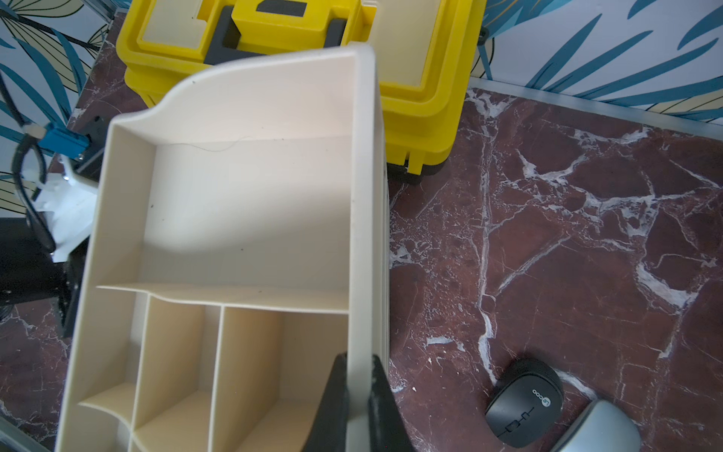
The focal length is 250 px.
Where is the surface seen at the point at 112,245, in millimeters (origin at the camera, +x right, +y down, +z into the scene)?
(-146, 13, 153)

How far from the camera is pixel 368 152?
9.1 centimetres

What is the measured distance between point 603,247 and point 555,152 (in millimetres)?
131

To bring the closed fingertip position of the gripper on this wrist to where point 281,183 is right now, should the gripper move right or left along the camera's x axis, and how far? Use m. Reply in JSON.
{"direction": "left", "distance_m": 0.046}

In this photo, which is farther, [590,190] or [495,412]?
[590,190]

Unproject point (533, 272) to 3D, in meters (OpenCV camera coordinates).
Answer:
(0.236, 0.062, 0.336)

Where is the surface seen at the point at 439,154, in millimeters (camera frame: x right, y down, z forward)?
(74, -56, 224)

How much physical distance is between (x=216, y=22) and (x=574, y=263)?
0.489 meters

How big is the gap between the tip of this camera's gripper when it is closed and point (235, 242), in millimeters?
106

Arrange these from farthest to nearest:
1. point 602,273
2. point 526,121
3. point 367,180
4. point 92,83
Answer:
point 92,83 > point 526,121 > point 602,273 > point 367,180

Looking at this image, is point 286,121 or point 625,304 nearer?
point 286,121

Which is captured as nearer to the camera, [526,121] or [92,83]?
[526,121]

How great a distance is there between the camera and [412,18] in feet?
0.706

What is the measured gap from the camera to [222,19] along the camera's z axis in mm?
247

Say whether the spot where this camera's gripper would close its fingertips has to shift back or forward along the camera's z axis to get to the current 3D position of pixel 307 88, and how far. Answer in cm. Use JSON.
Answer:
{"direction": "forward", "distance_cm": 2.6}

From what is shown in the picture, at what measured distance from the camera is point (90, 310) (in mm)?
144

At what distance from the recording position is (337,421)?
0.064 meters

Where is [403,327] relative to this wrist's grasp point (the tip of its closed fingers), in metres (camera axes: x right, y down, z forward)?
(0.066, 0.084, 0.255)

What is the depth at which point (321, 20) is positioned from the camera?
22.7cm

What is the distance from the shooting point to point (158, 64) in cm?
24.9

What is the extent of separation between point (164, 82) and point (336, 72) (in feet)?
0.833

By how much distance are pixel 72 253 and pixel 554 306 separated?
49.4cm

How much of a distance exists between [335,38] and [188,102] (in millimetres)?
147

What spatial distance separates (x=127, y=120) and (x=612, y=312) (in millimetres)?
514

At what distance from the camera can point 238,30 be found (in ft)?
0.833

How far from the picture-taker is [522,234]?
1.131ft

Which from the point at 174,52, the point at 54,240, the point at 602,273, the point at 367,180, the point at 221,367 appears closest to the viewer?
the point at 367,180
